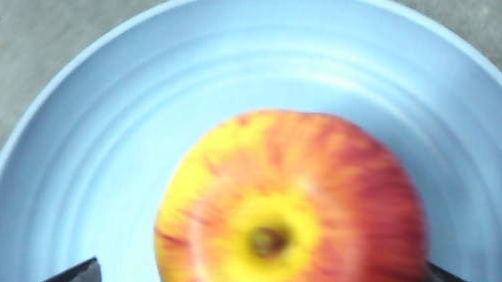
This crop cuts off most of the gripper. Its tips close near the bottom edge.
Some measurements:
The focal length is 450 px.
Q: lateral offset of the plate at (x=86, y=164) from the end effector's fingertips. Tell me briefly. Best guess: 7.3 cm to the left.
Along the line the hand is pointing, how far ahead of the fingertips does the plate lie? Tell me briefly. Roughly 6.4 cm.
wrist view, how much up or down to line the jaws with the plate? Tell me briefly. Looks like 1.2 cm up.
